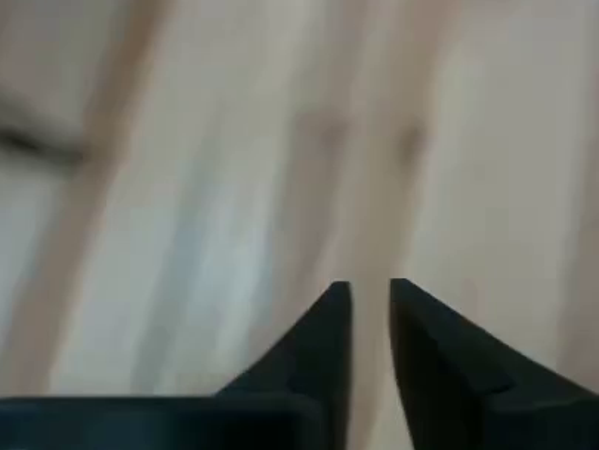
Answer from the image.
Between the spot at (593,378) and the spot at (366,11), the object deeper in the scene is the spot at (366,11).
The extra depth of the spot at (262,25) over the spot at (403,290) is 20.6 cm.
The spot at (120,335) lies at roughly 27.2 cm from the camera.
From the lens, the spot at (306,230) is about 27.7 cm away.
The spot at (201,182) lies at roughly 28.7 cm from the camera.
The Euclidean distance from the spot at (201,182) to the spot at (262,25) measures 10.9 cm.
